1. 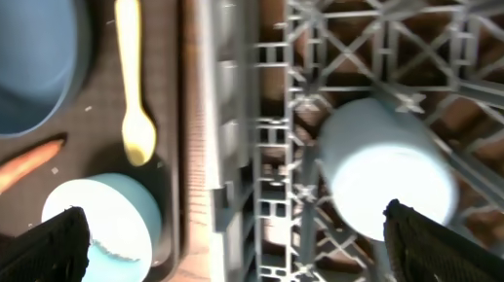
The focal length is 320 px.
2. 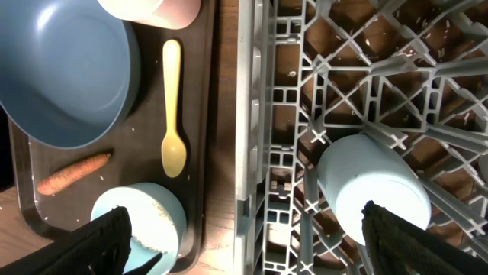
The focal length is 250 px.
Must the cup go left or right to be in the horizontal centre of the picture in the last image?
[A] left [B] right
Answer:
A
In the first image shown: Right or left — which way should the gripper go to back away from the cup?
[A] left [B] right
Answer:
A
